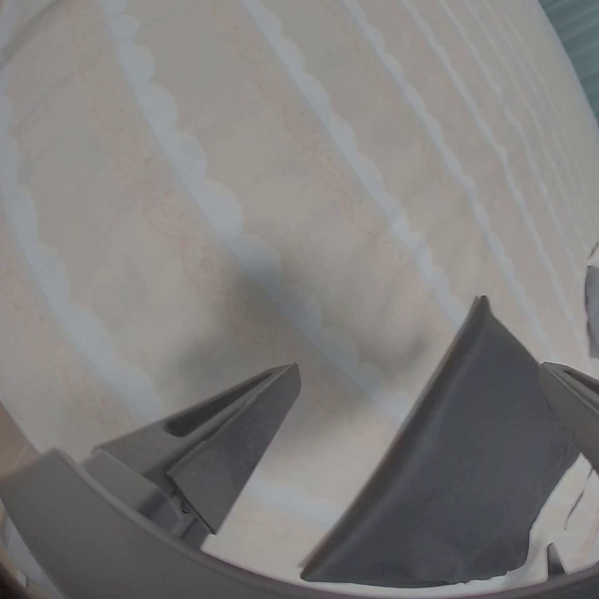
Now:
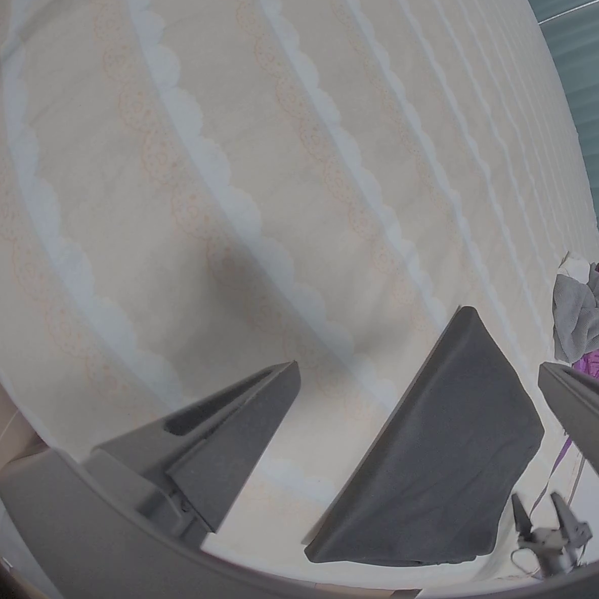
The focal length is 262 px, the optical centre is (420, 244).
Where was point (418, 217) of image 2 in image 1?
[427, 206]
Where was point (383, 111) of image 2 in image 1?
[379, 93]
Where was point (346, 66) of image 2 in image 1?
[335, 49]
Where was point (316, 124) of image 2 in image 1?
[303, 109]
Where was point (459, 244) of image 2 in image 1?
[477, 235]
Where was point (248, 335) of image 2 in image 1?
[232, 344]
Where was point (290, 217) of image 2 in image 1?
[276, 210]
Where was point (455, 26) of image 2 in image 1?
[455, 8]
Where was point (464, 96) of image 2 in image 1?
[471, 77]
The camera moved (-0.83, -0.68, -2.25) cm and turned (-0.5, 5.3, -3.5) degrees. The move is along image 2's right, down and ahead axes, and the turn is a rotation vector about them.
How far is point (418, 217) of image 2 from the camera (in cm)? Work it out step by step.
Match in image 1: (427, 206)
Lens distortion: small
Without the rotation = (427, 206) rotated by (0.5, -5.3, 3.5) degrees = (405, 203)
Disparity in y = 203 - 217 = -14 px
Pixels from centre = 203 - 244 = -41 px
Depth = (focal length * move down - pixels from centre * move ahead) / disparity = (262 * (-0.68) - (-41) * (-2.25)) / (-14) = (-178.16 - 92.25) / (-14) = -270.41 / (-14) = 19.3 cm
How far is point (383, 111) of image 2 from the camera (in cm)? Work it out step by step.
Match in image 1: (379, 93)
Lens distortion: too large to triangulate
Depth ≈ 18.0 cm
